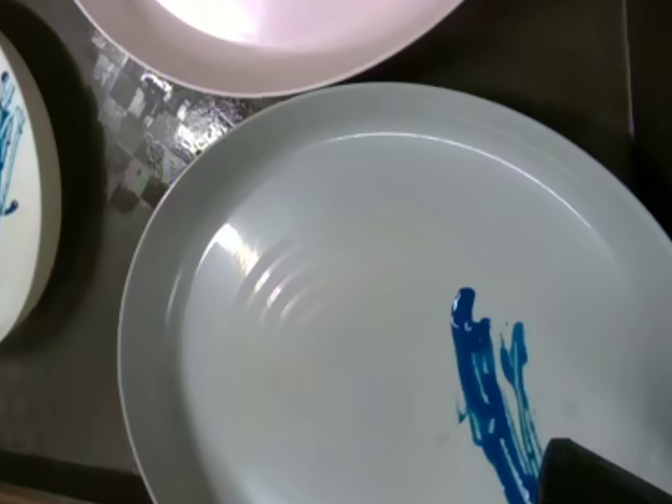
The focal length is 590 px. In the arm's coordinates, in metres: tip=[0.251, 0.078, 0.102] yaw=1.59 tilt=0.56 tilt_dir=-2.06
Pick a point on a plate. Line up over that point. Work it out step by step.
Plate: at (412, 304)
Spot straight below the gripper: (418, 312)
Gap right in the image ≈ -0.002 m
Gap up in the image ≈ 0.003 m
Image right, in the arm's axes = (cos(yaw), sin(yaw)) = (cos(1.59), sin(1.59)) = (-0.019, 1.000)
Image up, in the arm's axes = (-sin(yaw), cos(yaw)) = (-1.000, -0.019)
Move = gap right × image right + gap up × image up = -0.002 × (-0.019, 1.000) + 0.003 × (-1.000, -0.019) = (-0.003, -0.002) m
Target = tip + move = (0.251, 0.078) + (-0.003, -0.002) = (0.248, 0.076) m
Distance to move = √((-0.003)² + (-0.002)²) = 0.004 m
Lined up already (within 0.02 m)? 0.004 < 0.02, so yes
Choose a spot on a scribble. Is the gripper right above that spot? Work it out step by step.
Scribble: at (512, 450)
Spot straight below the gripper: (418, 312)
Gap right in the image ≈ 0.030 m
Gap up in the image ≈ -0.039 m
Image right, in the arm's axes = (cos(yaw), sin(yaw)) = (cos(1.59), sin(1.59)) = (-0.019, 1.000)
Image up, in the arm's axes = (-sin(yaw), cos(yaw)) = (-1.000, -0.019)
Move = gap right × image right + gap up × image up = 0.030 × (-0.019, 1.000) + (-0.039) × (-1.000, -0.019) = (0.038, 0.031) m
Target = tip + move = (0.251, 0.078) + (0.038, 0.031) = (0.289, 0.109) m
Distance to move = √(0.038² + 0.031²) = 0.049 m
Lined up (within 0.02 m)? 0.049 ≥ 0.02, so no
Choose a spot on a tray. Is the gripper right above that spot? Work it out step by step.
Tray: at (569, 42)
Spot straight below the gripper: (418, 312)
Gap right in the image ≈ 0.037 m
Gap up in the image ≈ 0.080 m
Image right, in the arm's axes = (cos(yaw), sin(yaw)) = (cos(1.59), sin(1.59)) = (-0.019, 1.000)
Image up, in the arm's axes = (-sin(yaw), cos(yaw)) = (-1.000, -0.019)
Move = gap right × image right + gap up × image up = 0.037 × (-0.019, 1.000) + 0.080 × (-1.000, -0.019) = (-0.081, 0.035) m
Target = tip + move = (0.251, 0.078) + (-0.081, 0.035) = (0.170, 0.113) m
Distance to move = √((-0.081)² + 0.035²) = 0.088 m
Lined up (within 0.02 m)? 0.088 ≥ 0.02, so no
